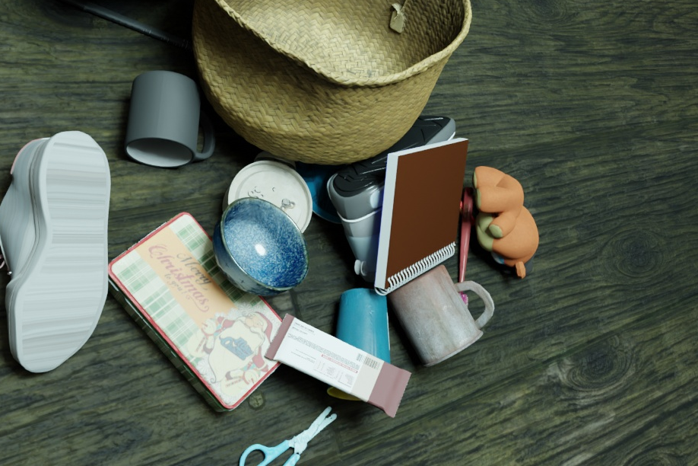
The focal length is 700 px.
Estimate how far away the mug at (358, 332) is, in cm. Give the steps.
Edges: (370, 289), (355, 401)
True size parallel to the image plane ≈ 13.7 cm
Apparent size = sqrt((370 - 355)^2 + (401 - 289)^2) = 113 px
Distance from the camera = focal length * true size / apparent size = 700 * 13.7 / 113 = 84.9 cm
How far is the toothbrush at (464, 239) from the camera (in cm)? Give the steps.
Edges: (467, 187), (463, 300)
True size parallel to the image plane ≈ 16.5 cm
Apparent size = sqrt((467 - 463)^2 + (300 - 187)^2) = 113 px
Distance from the camera = focal length * true size / apparent size = 700 * 16.5 / 113 = 102.2 cm
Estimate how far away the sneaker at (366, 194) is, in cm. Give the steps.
Edges: (445, 116), (357, 275)
True size parallel to the image plane ≈ 24.5 cm
Apparent size = sqrt((445 - 357)^2 + (275 - 116)^2) = 182 px
Distance from the camera = focal length * true size / apparent size = 700 * 24.5 / 182 = 94.2 cm
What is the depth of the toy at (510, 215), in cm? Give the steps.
Edges: (512, 177), (516, 274)
True size parallel to the image plane ≈ 14.2 cm
Apparent size = sqrt((516 - 512)^2 + (274 - 177)^2) = 97 px
Distance from the camera = focal length * true size / apparent size = 700 * 14.2 / 97 = 102.5 cm
